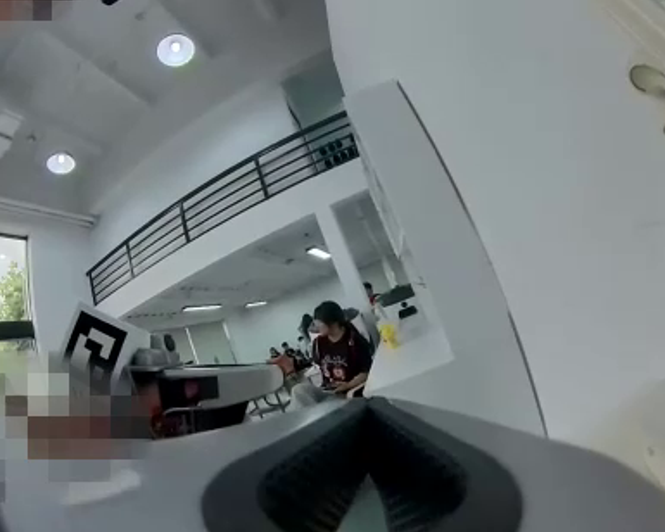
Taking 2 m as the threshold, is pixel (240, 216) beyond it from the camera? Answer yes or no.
yes
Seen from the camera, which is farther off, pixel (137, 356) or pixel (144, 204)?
Pixel (144, 204), by depth.
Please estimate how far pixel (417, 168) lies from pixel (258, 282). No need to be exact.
Straight line: 4.8 m.
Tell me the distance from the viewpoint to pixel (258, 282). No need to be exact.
5.3 m from the camera.
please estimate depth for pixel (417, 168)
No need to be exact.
Maybe 1.0 m.
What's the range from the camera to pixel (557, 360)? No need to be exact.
Roughly 0.6 m from the viewpoint.
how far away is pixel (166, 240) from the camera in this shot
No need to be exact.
The depth is 4.3 m.
